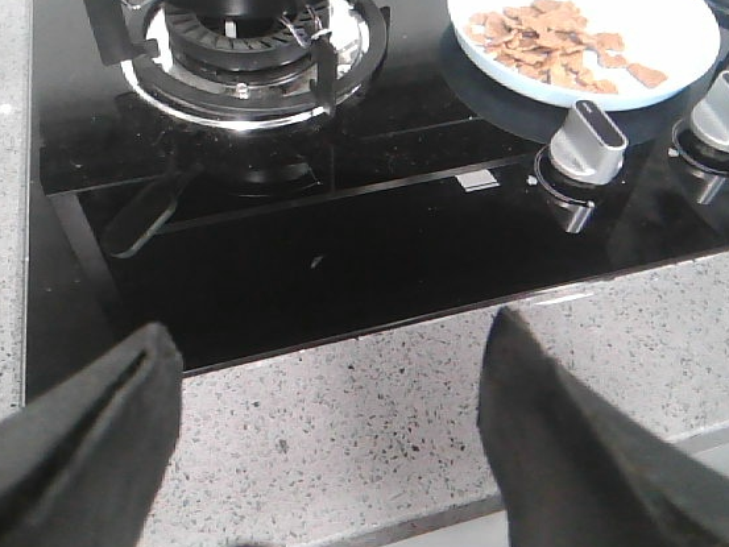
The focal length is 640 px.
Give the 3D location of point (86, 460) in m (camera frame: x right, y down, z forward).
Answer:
(-0.033, 0.022, 0.079)

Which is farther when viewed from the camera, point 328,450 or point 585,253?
point 585,253

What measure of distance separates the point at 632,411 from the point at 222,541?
190 millimetres

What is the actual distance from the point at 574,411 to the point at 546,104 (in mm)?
372

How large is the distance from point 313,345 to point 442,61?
23.8cm

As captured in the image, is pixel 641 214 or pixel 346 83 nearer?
pixel 641 214

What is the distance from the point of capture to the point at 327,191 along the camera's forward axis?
0.373 metres

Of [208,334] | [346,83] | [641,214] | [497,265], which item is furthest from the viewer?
[346,83]

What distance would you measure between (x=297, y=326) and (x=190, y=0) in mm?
187

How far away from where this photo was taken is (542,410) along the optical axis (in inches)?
3.82

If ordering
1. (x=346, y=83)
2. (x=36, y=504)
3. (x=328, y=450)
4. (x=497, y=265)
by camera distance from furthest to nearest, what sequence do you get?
(x=346, y=83) > (x=497, y=265) > (x=328, y=450) > (x=36, y=504)

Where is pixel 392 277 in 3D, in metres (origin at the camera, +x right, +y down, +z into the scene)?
(0.015, 0.002, 0.342)

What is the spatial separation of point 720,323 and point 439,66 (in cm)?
23.7

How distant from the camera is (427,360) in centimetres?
31.8

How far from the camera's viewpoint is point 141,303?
0.325 meters

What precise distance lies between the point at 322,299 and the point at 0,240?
179mm

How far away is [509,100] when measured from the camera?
42.7cm

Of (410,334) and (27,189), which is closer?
(410,334)

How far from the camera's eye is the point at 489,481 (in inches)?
11.31

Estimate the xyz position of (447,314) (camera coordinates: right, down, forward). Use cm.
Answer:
(4.2, 2.1, 33.5)

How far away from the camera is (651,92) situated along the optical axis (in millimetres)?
405

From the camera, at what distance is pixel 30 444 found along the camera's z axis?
73 millimetres

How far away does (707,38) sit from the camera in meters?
0.435
